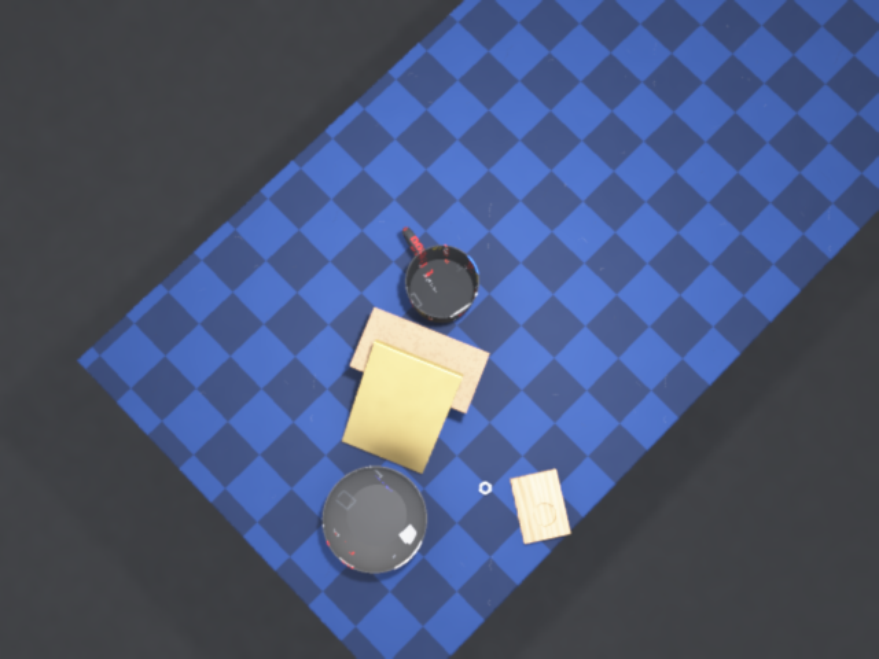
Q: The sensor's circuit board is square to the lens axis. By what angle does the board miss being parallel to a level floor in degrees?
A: 7 degrees
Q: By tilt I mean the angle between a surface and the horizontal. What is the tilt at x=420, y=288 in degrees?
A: 0 degrees
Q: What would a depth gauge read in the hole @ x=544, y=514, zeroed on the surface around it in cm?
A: 0.6 cm
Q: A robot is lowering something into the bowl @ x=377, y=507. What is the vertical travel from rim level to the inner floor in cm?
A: 2.9 cm
